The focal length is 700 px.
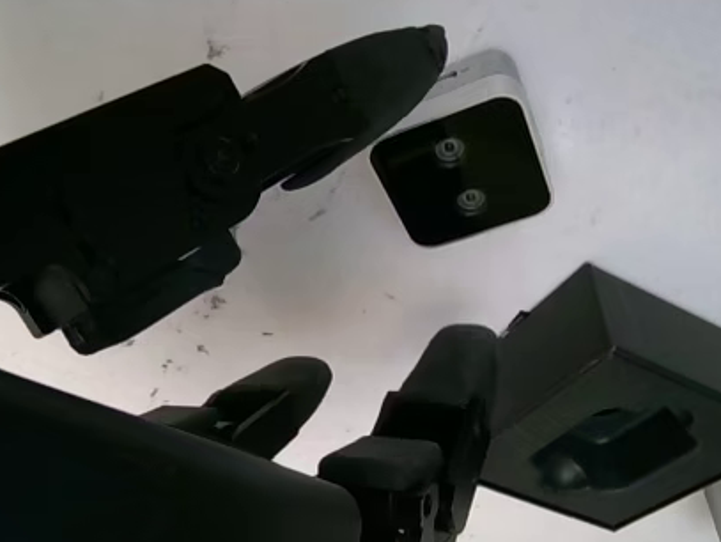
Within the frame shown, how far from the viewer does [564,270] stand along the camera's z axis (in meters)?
0.243

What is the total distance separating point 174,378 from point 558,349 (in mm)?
160

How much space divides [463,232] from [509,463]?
0.104 m

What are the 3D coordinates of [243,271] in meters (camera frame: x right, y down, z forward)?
(-0.042, 0.000, 0.249)

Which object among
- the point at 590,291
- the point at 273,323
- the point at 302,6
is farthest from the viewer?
the point at 273,323

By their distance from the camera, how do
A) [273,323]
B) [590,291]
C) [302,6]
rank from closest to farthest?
[302,6]
[590,291]
[273,323]

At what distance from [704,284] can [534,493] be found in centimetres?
10.0

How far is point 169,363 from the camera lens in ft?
0.946

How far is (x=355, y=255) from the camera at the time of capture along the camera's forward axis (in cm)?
24.2

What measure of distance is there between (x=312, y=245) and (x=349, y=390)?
0.276 feet

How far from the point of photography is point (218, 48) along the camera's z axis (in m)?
0.189

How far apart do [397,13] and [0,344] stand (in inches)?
8.26

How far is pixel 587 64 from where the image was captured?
0.190 meters

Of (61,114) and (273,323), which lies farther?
(273,323)

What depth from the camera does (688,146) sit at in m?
0.207

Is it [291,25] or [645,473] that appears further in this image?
[645,473]

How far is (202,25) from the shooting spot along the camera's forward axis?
0.185m

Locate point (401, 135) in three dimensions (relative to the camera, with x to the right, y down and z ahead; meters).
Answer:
(0.010, -0.034, 0.180)

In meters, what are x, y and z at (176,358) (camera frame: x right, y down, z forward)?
(-0.077, 0.037, 0.286)

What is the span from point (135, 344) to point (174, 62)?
0.428 feet

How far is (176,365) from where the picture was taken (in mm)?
289

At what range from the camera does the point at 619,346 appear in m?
0.213
